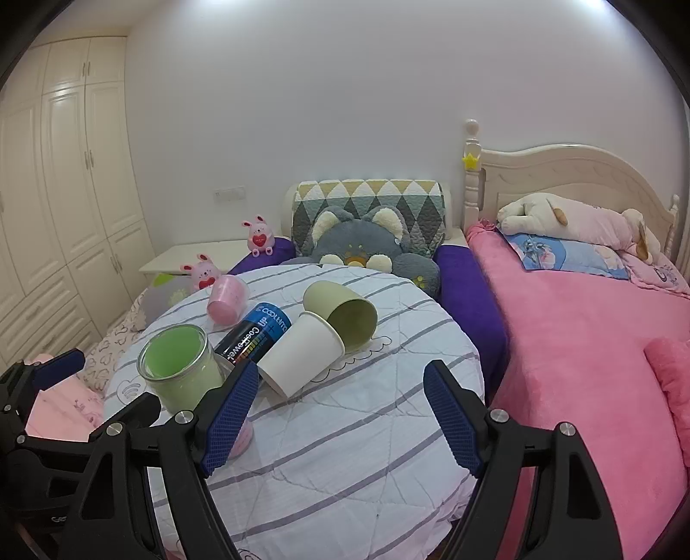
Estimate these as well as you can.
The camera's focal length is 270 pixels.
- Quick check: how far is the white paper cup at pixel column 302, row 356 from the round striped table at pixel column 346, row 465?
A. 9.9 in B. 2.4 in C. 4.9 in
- C
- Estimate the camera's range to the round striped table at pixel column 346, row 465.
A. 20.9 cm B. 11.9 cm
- A
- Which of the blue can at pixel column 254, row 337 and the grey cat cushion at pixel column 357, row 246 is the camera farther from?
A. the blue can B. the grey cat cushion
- B
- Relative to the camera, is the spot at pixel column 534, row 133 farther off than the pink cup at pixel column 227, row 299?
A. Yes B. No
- A
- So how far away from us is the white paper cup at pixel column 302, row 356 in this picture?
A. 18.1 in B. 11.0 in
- B
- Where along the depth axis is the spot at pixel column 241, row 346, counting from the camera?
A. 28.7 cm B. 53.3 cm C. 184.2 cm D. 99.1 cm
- A
